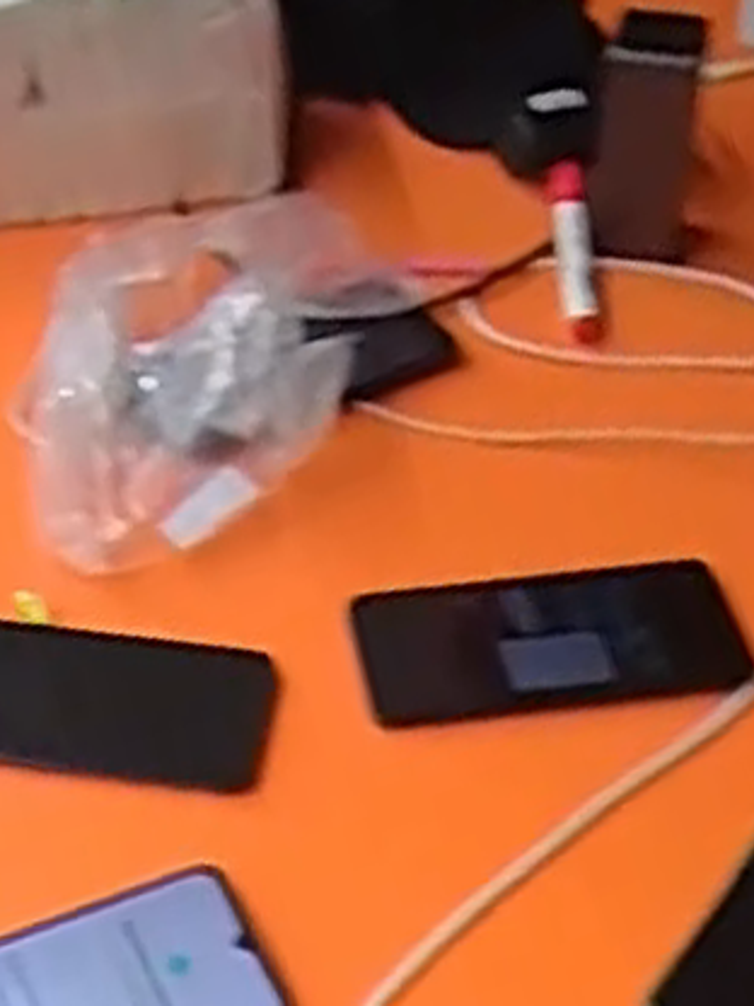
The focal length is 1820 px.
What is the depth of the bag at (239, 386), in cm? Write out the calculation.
Edges: (337, 211), (37, 534)
Physical span ~ 21.3 cm
Span in the image = sqrt((337 - 37)**2 + (534 - 211)**2) = 441 px
Depth = focal length * physical span / span in the image = 1820 * 21.3 / 441 = 87.9 cm
